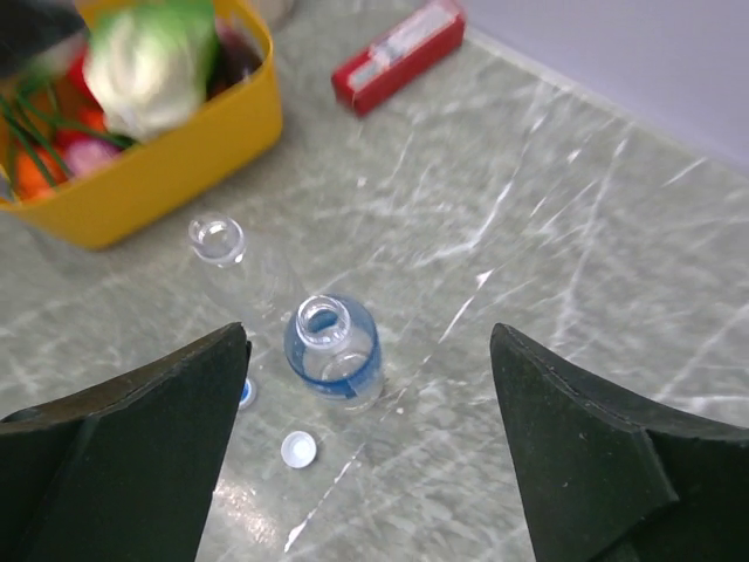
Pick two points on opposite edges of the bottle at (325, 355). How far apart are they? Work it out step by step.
Actual size ≈ 5.9 cm
Edge pixels: (287, 359), (379, 350)
Apparent size = √((379 - 287)² + (359 - 350)²) = 92 px
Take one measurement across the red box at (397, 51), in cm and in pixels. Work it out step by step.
Actual size ≈ 6.2 cm
Edge pixels: (385, 34), (416, 76)
Apparent size = √((416 - 385)² + (76 - 34)²) = 52 px
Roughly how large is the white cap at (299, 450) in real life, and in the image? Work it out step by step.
Actual size ≈ 3.1 cm
Edge pixels: (299, 431), (299, 467)
Apparent size = 467 - 431 = 36 px
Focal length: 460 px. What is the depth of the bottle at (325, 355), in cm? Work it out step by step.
Distance = focal length × actual size / apparent size = 460 × 5.9 / 92 = 29.5 cm
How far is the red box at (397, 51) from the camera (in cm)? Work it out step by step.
Distance = focal length × actual size / apparent size = 460 × 6.2 / 52 = 54.8 cm
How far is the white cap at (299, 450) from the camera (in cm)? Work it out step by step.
Distance = focal length × actual size / apparent size = 460 × 3.1 / 36 = 39.6 cm
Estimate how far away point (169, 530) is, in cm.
9.8
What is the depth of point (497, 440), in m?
0.425
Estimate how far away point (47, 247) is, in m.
0.511
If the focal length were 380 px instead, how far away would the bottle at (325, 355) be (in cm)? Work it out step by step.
Distance = focal length × actual size / apparent size = 380 × 5.9 / 92 = 24.4 cm
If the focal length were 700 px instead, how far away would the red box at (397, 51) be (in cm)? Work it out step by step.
Distance = focal length × actual size / apparent size = 700 × 6.2 / 52 = 83.5 cm
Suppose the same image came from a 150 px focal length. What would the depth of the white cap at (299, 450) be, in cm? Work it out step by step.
Distance = focal length × actual size / apparent size = 150 × 3.1 / 36 = 12.9 cm
